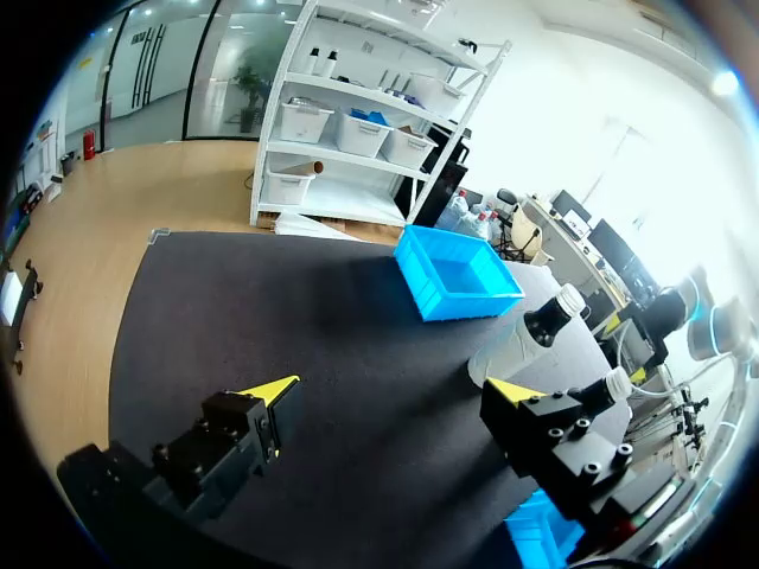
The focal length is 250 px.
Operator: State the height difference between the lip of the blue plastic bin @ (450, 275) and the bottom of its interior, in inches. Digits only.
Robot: 3
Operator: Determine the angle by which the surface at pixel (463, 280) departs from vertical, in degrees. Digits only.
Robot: 89
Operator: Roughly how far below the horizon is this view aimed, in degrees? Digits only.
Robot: 41
